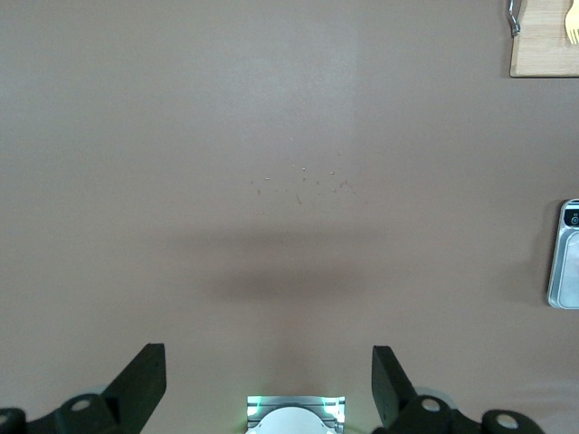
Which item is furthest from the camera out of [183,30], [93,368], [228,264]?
[93,368]

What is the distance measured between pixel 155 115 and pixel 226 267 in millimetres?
285

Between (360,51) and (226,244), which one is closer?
(360,51)

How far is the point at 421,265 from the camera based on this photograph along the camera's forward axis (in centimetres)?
63.8

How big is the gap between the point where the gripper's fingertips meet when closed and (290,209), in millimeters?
455

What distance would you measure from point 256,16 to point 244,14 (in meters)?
0.019

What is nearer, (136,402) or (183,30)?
(136,402)

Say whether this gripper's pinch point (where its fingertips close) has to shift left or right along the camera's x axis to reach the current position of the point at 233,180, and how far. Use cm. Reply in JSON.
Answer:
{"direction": "left", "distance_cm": 8.9}

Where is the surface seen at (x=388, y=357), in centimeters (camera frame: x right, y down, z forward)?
(3.8, 5.3, 13.6)

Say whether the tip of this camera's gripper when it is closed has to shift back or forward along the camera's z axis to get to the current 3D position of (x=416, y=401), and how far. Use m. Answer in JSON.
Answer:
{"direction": "back", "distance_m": 0.060}

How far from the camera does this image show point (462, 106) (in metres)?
0.576

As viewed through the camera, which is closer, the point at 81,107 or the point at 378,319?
the point at 81,107

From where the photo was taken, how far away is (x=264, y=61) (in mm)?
556

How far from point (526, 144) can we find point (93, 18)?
732 mm

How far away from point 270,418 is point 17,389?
0.501 m

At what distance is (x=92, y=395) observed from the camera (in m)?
0.109

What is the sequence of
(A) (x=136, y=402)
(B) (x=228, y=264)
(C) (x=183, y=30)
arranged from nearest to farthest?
(A) (x=136, y=402), (C) (x=183, y=30), (B) (x=228, y=264)

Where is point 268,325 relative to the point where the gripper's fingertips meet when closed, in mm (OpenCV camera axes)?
(-35, 135, 498)

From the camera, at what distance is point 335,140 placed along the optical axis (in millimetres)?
586

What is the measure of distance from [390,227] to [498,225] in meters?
0.196

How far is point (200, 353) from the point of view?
67.4cm

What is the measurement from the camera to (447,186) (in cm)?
60.6

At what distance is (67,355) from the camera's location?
67.2cm

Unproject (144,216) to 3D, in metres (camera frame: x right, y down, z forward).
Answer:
(-0.259, -0.008, 0.611)

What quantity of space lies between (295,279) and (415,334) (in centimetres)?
25.8

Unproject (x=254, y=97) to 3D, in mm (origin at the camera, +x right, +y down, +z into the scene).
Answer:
(-61, -201, 569)

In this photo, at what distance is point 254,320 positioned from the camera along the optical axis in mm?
659
